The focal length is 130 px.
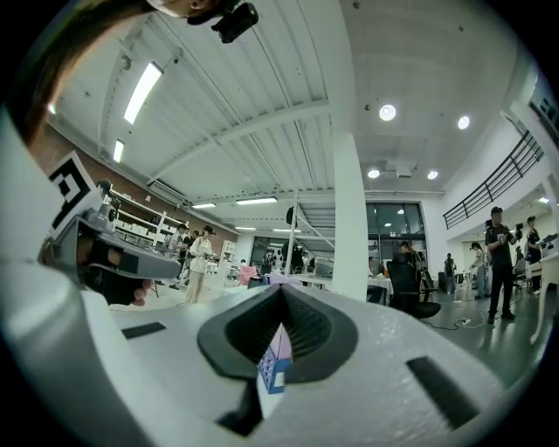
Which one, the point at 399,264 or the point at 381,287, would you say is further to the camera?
the point at 381,287

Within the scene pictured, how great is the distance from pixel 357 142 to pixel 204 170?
5455 mm

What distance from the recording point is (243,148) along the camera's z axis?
7.110 ft

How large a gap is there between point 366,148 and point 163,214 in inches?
321.77

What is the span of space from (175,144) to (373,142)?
20.748 ft

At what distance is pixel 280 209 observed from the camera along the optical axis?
4.43 meters

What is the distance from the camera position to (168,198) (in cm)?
414.7

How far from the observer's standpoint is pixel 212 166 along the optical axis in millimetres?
2710

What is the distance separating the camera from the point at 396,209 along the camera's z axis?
5.35 metres

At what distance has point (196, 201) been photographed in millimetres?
4699

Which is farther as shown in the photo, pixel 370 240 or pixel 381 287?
pixel 370 240

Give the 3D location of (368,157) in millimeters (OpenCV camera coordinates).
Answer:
(3805, -2710, 4834)

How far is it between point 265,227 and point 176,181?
3829 millimetres

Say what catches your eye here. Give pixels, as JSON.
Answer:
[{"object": "file holder", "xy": [272, 374]}]

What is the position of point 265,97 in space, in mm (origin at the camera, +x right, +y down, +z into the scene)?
(-186, -1509, 1272)

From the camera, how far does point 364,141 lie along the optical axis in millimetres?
4230

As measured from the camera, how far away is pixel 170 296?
2087 millimetres

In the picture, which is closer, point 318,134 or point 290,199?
point 318,134
